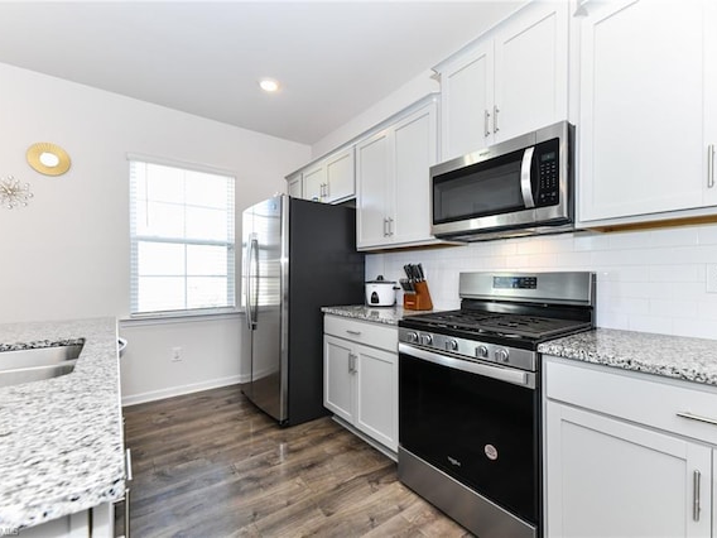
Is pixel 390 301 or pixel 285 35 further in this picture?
pixel 390 301

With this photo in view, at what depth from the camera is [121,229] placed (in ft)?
10.3

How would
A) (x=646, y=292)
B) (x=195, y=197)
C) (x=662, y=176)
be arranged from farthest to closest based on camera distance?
(x=195, y=197)
(x=646, y=292)
(x=662, y=176)

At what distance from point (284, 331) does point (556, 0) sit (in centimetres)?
253

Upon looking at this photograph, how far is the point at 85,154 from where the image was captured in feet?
9.89

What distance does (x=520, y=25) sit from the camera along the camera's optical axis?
1710mm

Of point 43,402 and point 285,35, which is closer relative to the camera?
point 43,402

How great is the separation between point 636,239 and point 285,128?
11.0 feet

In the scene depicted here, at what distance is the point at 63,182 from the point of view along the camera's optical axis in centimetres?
292

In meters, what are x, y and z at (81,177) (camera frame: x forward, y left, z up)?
(2.99, 2.34, 0.77)

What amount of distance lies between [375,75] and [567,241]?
6.46 ft

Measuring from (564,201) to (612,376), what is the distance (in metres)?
0.77

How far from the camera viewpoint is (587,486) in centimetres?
122

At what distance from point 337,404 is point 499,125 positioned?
2.17 metres

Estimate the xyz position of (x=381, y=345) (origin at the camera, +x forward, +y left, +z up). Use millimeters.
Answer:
(2172, -152, -483)

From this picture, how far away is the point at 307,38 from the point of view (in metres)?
2.34

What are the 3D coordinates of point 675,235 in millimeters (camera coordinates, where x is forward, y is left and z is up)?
(1487, -1413, 149)

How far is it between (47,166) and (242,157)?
5.29 ft

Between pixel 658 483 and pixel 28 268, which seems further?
pixel 28 268

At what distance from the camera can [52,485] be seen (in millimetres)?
449

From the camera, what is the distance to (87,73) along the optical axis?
9.31 ft

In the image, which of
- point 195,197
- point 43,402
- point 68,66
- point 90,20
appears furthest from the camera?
point 195,197

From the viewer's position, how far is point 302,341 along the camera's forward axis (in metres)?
2.73
